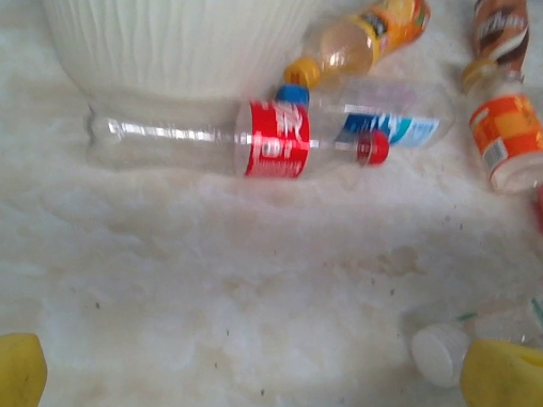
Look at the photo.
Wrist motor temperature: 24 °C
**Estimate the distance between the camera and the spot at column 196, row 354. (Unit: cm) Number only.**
27.8

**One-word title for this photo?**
Bottles

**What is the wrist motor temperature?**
24 °C

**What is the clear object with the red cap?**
An empty plastic bottle

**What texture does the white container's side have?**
It has a ribbed, wavy texture.

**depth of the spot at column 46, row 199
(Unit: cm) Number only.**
30.0

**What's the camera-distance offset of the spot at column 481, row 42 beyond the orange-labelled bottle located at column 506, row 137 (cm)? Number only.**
11.9

